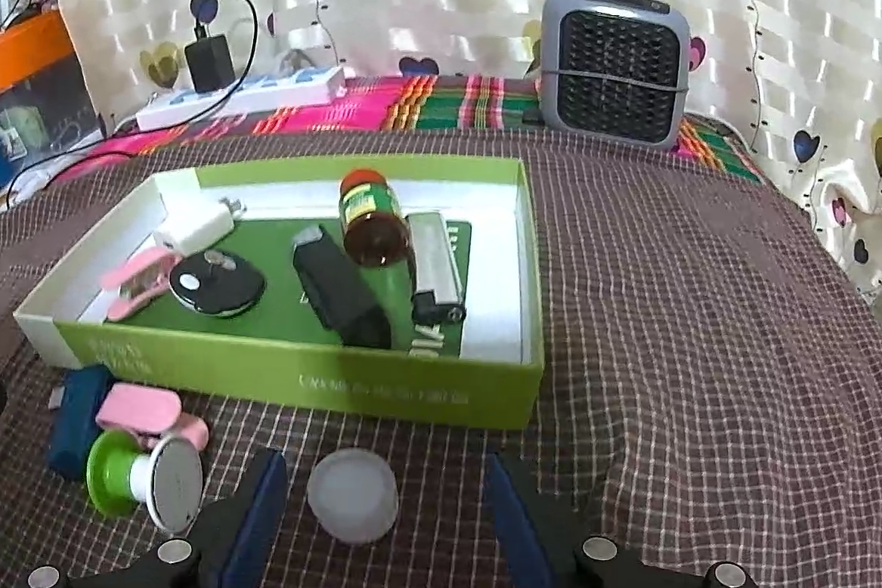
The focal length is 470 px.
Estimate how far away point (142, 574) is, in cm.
6.5
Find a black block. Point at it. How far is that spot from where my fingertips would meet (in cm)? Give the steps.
Where the fingertips would meet: at (385, 470), depth: about 12.9 cm
Black block: at (340, 288), depth: about 18.0 cm
Ahead = object depth - fingertip depth = 18.0 - 12.9 = 5.1 cm
Right of the fingertips: about -1.7 cm
Down from the fingertips: about -5.7 cm
Distance = sqrt(ahead^2 + right^2 + down^2) = sqrt(5.1^2 + (-1.7)^2 + (-5.7)^2) = 7.8 cm
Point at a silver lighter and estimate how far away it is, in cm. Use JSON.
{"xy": [436, 265], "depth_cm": 20.9}
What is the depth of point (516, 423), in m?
0.156
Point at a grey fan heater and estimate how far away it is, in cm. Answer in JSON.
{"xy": [612, 69], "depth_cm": 26.9}
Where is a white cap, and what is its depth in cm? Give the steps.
Pixel: (353, 493)
Opposite edges: (308, 505), (397, 488)
Size in pixels = sqrt((397 - 308)^2 + (505 - 488)^2) = 91 px
Physical size: about 2.8 cm
Depth = focal length * physical size / size in pixels = 470 * 2.8 / 91 = 14.5 cm
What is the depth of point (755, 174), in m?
0.300
